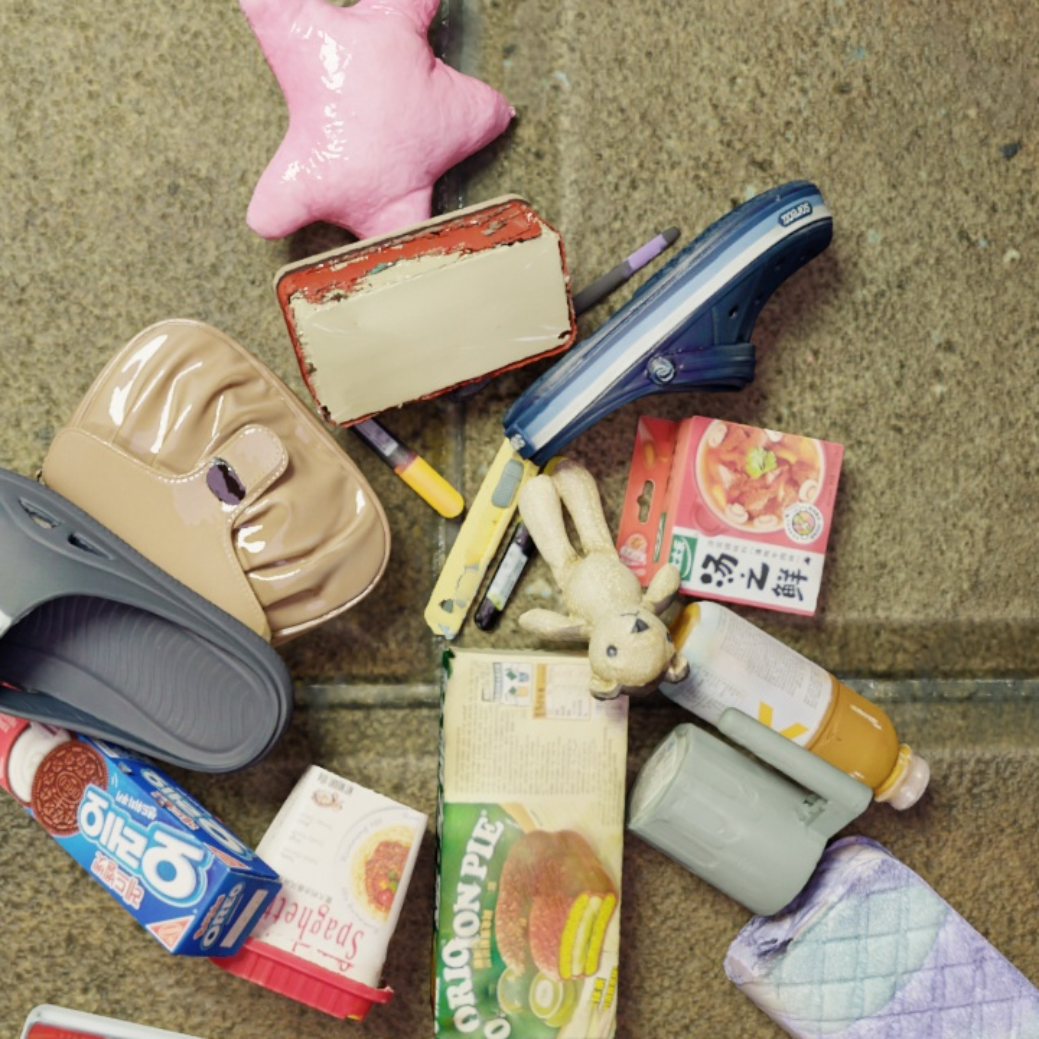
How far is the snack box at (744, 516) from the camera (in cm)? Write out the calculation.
Edges: (624, 494), (830, 532)
Physical size across the line of sight ≈ 13.5 cm
Size in pixels = sqrt((830 - 624)^2 + (532 - 494)^2) = 209 px
Focal length ≈ 1320 px
Depth = focal length * physical size / size in pixels = 1320 * 13.5 / 209 = 85.3 cm
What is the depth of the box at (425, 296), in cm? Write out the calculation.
Edges: (293, 352), (565, 265)
Physical size across the line of sight ≈ 17.0 cm
Size in pixels = sqrt((565 - 293)^2 + (352 - 265)^2) = 286 px
Depth = focal length * physical size / size in pixels = 1320 * 17.0 / 286 = 78.5 cm
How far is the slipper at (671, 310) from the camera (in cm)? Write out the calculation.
Edges: (527, 460), (823, 195)
Physical size across the line of sight ≈ 24.5 cm
Size in pixels = sqrt((823 - 527)^2 + (460 - 195)^2) = 397 px
Depth = focal length * physical size / size in pixels = 1320 * 24.5 / 397 = 81.5 cm
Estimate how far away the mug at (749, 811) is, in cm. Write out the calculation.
Edges: (655, 749), (821, 858)
Physical size across the line of sight ≈ 12.4 cm
Size in pixels = sqrt((821 - 655)^2 + (858 - 749)^2) = 199 px
Depth = focal length * physical size / size in pixels = 1320 * 12.4 / 199 = 82.3 cm
